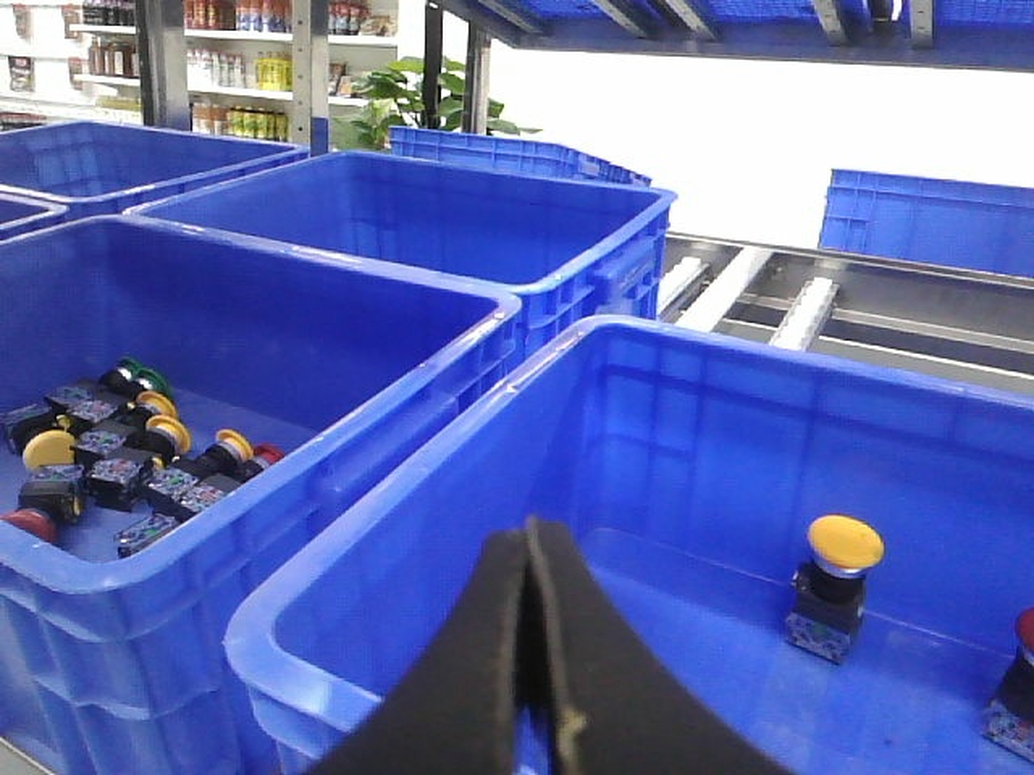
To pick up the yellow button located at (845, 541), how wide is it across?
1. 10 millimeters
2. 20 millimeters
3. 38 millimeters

3

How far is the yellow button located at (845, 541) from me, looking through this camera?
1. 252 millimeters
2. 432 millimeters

2

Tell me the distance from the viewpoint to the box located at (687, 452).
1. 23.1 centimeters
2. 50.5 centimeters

2

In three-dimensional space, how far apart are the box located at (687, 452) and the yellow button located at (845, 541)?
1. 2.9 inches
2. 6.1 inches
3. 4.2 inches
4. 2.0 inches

3

